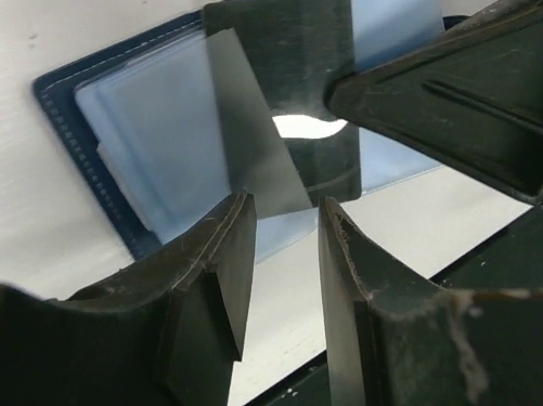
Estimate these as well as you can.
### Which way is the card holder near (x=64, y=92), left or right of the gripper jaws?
left

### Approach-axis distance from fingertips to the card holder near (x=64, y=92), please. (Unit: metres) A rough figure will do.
0.03 meters

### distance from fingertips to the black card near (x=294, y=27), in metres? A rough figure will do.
0.07 meters

